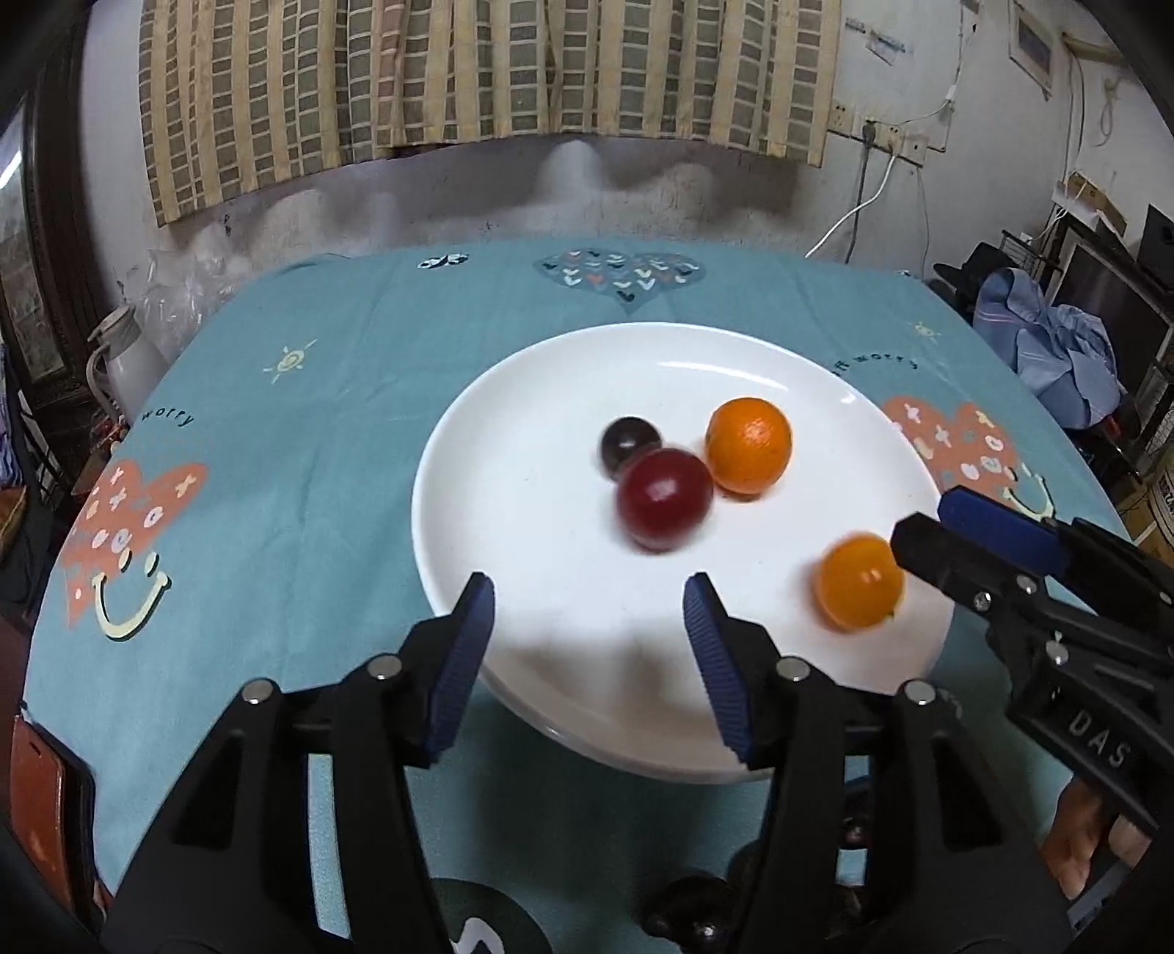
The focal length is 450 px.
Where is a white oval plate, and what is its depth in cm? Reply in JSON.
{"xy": [588, 654], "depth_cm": 16.1}
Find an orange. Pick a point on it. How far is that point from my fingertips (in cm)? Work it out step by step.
Where the fingertips would meet: pixel (585, 584), depth ~ 13.1 cm
Orange: pixel (748, 439), depth ~ 19.3 cm
Forward = object depth - fingertip depth = 19.3 - 13.1 = 6.2 cm
Right of the fingertips ~ 7.3 cm
Down from the fingertips ~ -4.7 cm
Distance = sqrt(forward**2 + right**2 + down**2) = sqrt(6.2**2 + 7.3**2 + (-4.7)**2) = 10.7 cm
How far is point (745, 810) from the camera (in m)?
0.12
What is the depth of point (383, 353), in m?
0.30
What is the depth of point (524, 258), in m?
0.40
